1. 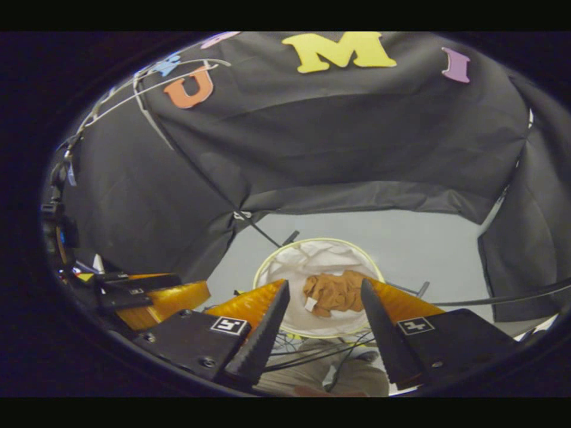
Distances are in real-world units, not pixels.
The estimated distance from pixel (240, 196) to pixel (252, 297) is 1.152 m.
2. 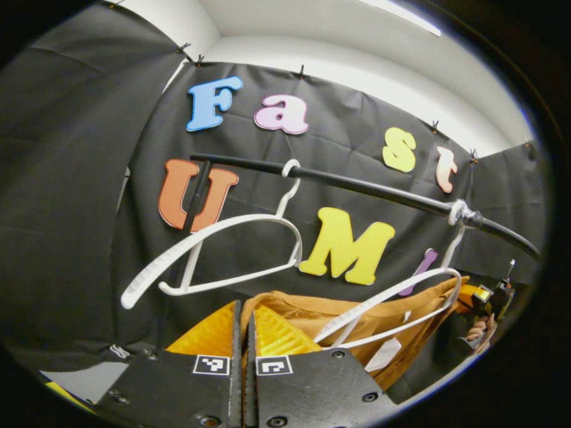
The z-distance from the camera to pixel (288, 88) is 0.797 m.
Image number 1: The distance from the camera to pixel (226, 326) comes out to 0.071 m.
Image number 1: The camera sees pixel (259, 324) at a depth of 0.084 m.
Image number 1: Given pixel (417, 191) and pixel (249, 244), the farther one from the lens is pixel (249, 244).
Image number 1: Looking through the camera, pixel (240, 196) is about 1.218 m away.
